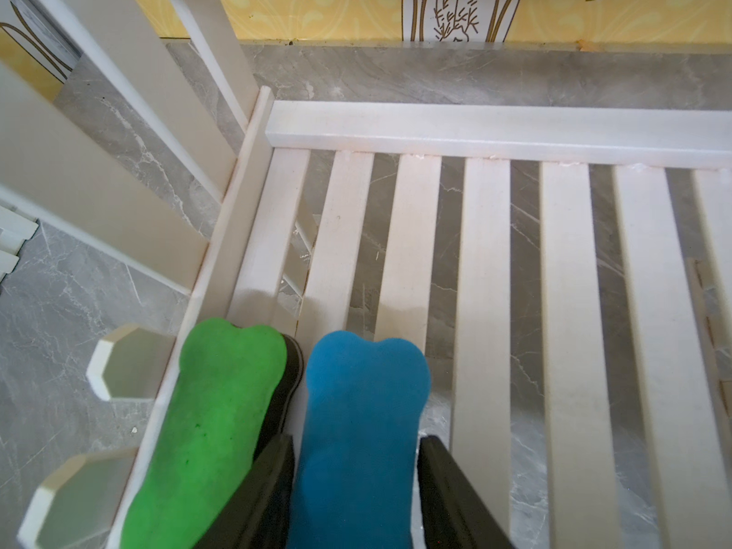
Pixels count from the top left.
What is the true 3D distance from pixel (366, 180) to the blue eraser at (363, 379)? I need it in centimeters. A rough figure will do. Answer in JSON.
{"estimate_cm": 9}
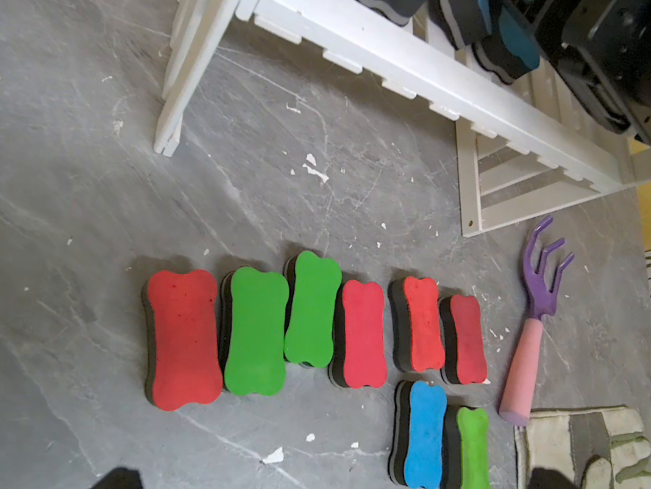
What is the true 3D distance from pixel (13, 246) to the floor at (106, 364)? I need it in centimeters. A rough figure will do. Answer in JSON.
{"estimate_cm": 7}
